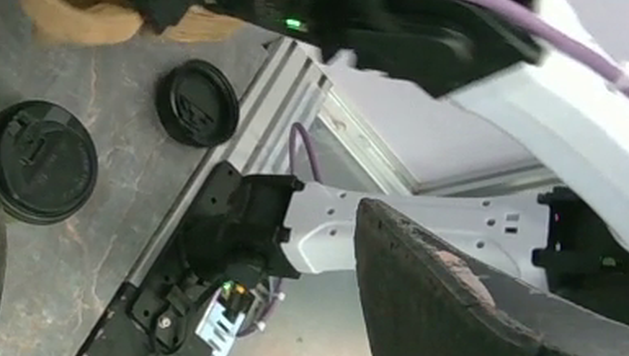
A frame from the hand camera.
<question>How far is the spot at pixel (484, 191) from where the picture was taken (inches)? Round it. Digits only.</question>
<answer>37</answer>
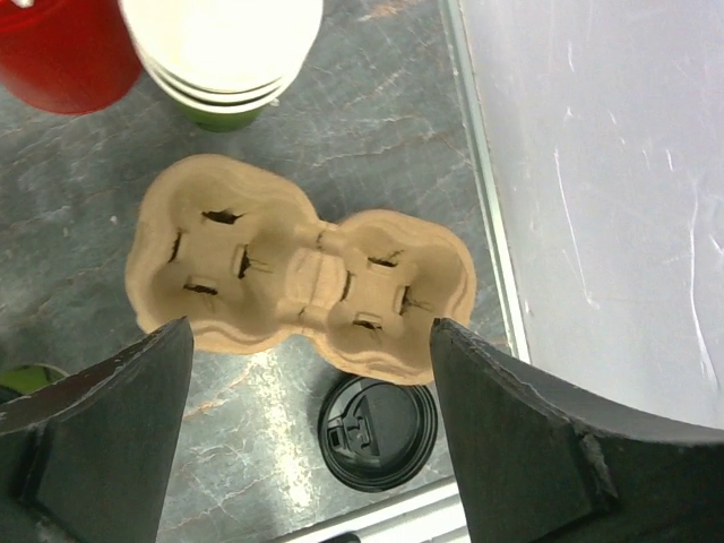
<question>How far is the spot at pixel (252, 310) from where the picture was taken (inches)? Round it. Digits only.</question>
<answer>12</answer>
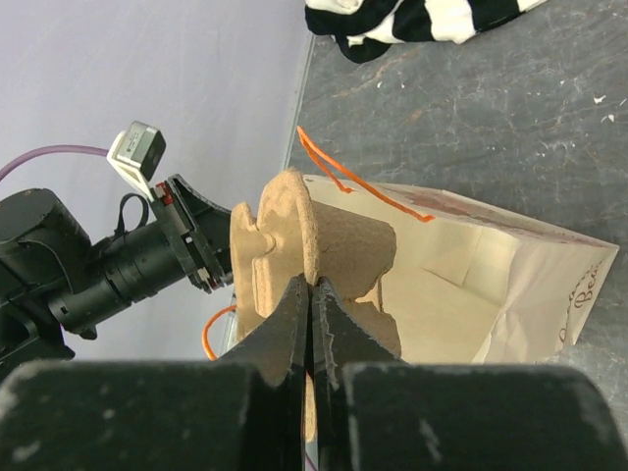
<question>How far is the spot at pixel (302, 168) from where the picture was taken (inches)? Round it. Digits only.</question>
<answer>31</answer>
